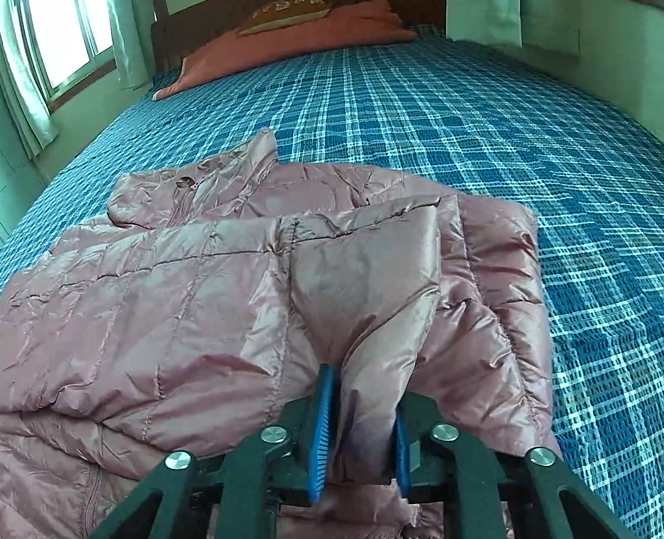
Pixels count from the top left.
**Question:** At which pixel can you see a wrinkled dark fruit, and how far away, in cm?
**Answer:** I can't answer that: there isn't a wrinkled dark fruit in the photo.

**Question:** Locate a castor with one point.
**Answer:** I can't answer that: there isn't a castor in the photo.

**Question:** Give the pixel coordinates of the collar.
**Answer:** (251,153)

**Question:** At what distance from the camera does the jacket near (147,320) appear?
**Answer:** 14.7 cm

